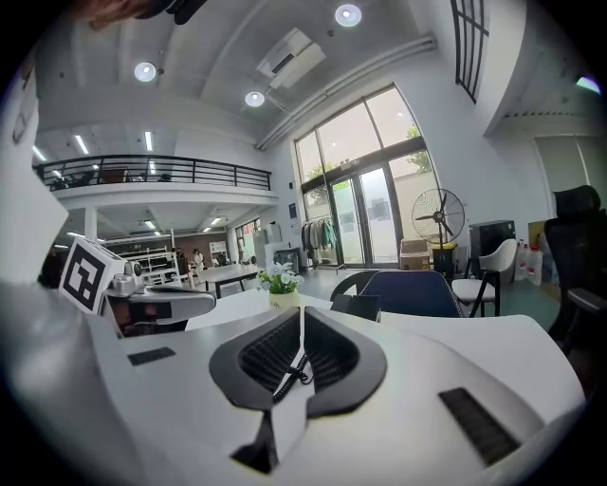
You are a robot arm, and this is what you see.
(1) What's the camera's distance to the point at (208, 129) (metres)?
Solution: It's 3.543 metres away.
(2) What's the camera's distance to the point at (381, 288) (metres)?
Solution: It's 0.542 metres away.
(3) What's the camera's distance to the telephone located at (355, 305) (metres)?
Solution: It's 0.315 metres away.
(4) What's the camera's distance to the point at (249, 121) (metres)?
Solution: It's 4.546 metres away.
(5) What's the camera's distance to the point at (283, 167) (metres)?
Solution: It's 4.678 metres away.
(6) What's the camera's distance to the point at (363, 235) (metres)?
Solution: It's 3.358 metres away.
